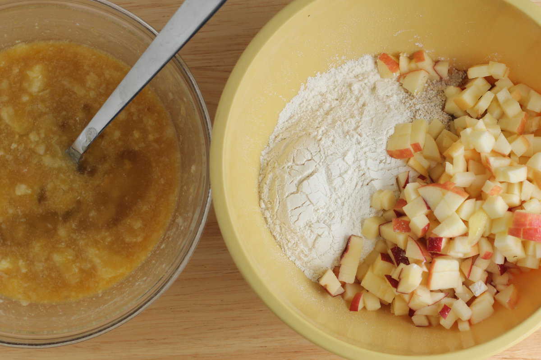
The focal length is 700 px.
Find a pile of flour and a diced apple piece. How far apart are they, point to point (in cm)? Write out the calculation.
Pile of flour: pixel (336, 159), depth ≈ 46.3 cm
Diced apple piece: pixel (350, 259), depth ≈ 46.9 cm
Gap in the image plane ≈ 6.8 cm
Depth gap = 46.9 - 46.3 = 0.6 cm
Straight-line distance = sqrt(gap in the image plane^2 + depth gap^2) = sqrt(6.8^2 + 0.6^2) = 6.8 cm
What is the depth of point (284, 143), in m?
0.479
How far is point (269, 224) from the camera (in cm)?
47.5
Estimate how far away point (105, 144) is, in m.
0.503
